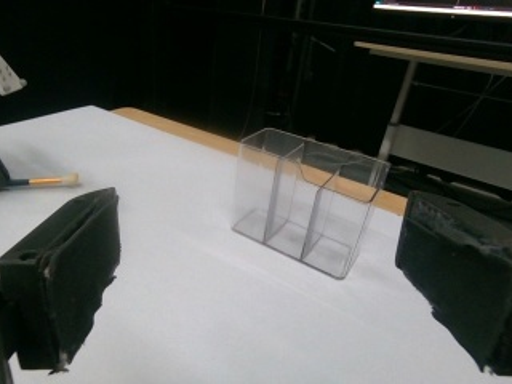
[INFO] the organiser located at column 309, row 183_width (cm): 13
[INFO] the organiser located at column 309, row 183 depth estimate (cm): 30
